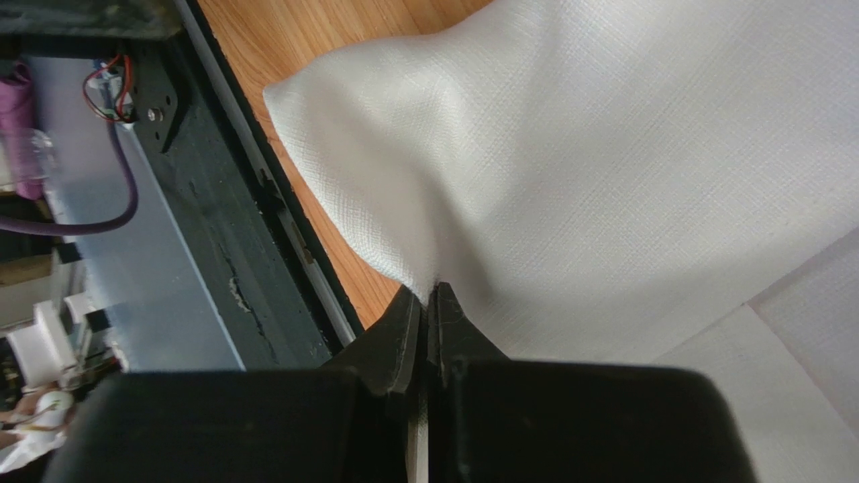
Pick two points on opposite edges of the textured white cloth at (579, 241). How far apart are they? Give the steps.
Real size ≈ 12.1 cm
Endpoints: (347, 241), (833, 241)
Size in the image = 833 - 347 = 486 px
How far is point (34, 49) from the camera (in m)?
0.272
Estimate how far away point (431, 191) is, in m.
0.138
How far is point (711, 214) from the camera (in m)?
0.109
